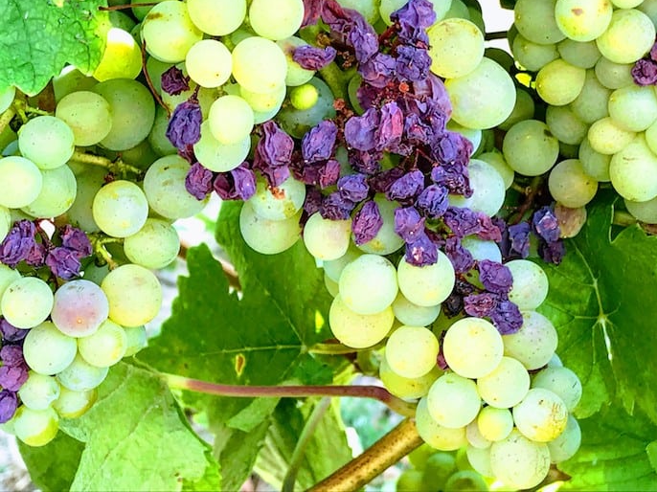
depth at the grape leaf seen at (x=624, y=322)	14.6 inches
